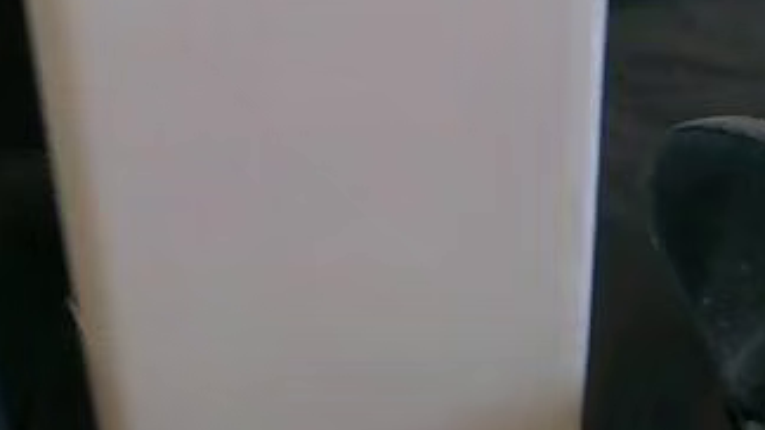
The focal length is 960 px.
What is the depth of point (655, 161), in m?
0.096
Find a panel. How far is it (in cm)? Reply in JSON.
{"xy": [312, 8], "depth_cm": 6.5}
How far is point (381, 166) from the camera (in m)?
0.068
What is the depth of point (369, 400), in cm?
7.2
